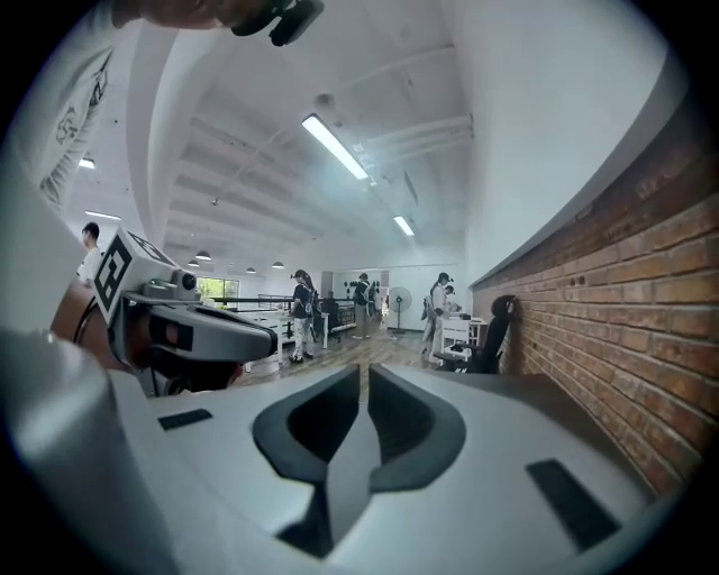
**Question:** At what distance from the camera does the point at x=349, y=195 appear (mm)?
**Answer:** 3525 mm.

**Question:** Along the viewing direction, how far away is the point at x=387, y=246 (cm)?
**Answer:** 530.1 cm.

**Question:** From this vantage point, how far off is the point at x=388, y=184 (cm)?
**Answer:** 248.4 cm.

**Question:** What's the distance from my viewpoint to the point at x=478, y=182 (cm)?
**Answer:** 163.1 cm.

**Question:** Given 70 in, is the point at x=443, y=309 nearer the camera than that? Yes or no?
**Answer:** No.

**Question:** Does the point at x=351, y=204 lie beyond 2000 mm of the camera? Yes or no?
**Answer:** Yes.

